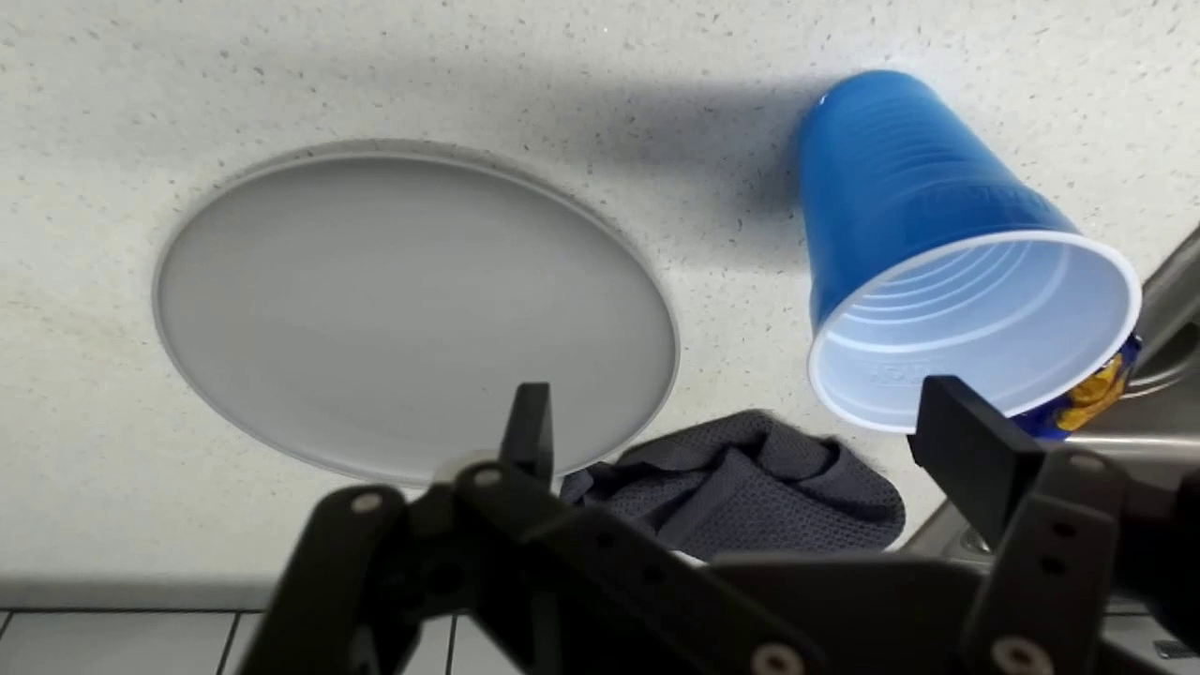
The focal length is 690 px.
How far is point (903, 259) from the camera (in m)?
0.18
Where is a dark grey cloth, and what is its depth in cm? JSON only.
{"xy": [759, 498], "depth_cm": 43.2}
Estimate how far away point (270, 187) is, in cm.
29.9
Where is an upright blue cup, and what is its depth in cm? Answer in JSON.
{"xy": [891, 178], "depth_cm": 20.9}
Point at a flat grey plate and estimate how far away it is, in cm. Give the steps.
Location: (403, 310)
Edge pixels: (153, 314), (673, 314)
Apparent size = 673 - 153 = 520 px
True size ≈ 26.4 cm
Distance from the camera = focal length · true size / apparent size = 690 · 26.4 / 520 = 35.0 cm
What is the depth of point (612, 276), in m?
0.34
